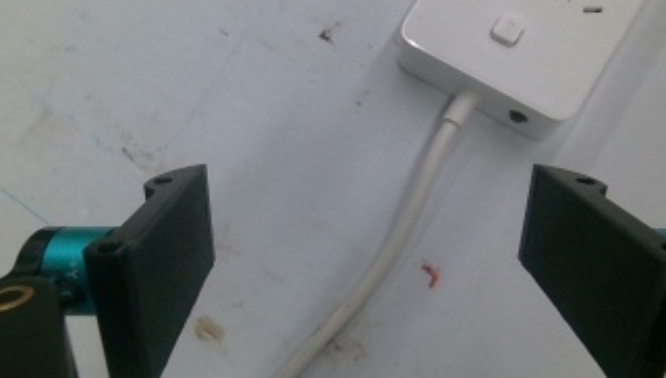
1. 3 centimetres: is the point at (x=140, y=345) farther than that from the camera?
Yep.
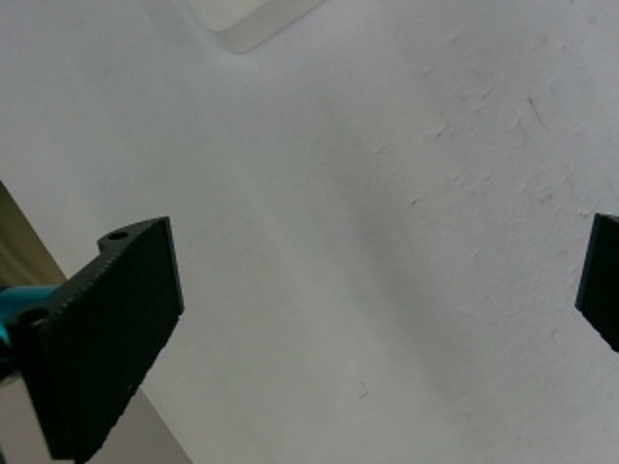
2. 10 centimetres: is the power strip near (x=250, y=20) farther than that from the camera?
Yep.
